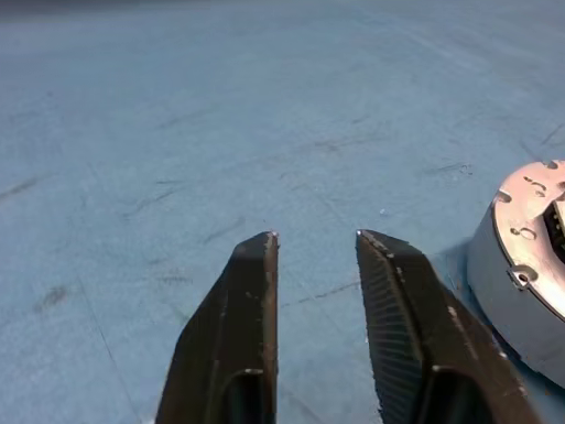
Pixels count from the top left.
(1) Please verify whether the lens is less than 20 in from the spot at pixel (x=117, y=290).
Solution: yes
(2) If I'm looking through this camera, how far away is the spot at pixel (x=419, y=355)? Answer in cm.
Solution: 6.3 cm, roughly.
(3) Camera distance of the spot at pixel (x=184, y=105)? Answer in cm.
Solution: Somewhere near 28.3 cm.
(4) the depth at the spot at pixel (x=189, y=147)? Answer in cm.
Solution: Close to 25.2 cm.
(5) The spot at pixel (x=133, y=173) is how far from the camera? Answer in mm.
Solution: Estimated at 233 mm.
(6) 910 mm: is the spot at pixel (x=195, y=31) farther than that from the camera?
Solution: no
